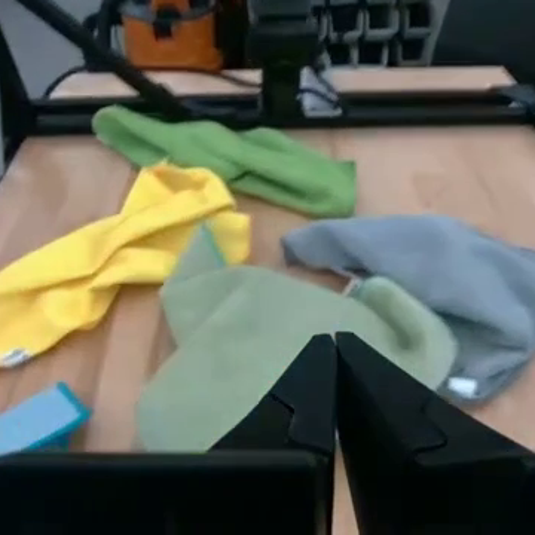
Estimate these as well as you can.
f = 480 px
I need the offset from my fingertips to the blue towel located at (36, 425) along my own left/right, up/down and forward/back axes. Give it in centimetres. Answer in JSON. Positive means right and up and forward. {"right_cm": -19.6, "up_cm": -17.8, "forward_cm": 19.6}
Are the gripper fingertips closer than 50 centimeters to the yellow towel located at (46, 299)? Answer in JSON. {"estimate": true}
